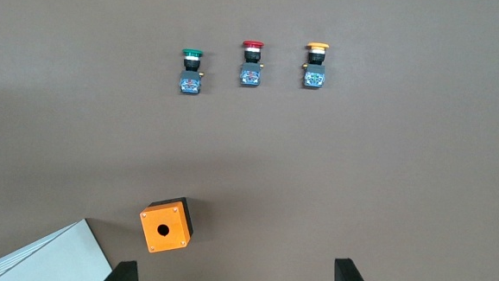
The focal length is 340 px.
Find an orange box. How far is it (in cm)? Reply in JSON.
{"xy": [165, 220], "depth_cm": 60.5}
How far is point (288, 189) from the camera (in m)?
0.657
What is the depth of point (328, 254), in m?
0.675
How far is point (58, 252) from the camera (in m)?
0.555
